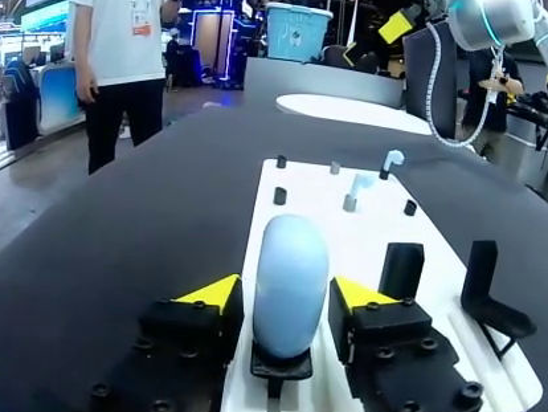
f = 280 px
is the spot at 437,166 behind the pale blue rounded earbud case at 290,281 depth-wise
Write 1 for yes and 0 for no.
1

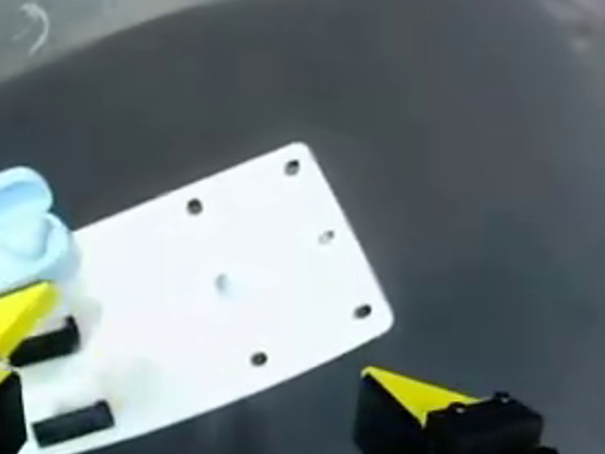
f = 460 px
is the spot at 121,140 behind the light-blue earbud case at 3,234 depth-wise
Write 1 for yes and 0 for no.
1

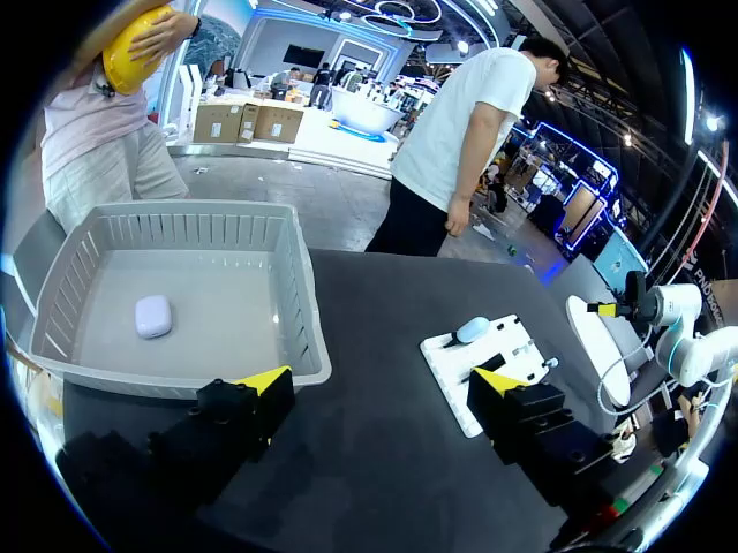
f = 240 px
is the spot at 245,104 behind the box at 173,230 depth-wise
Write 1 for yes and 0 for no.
1

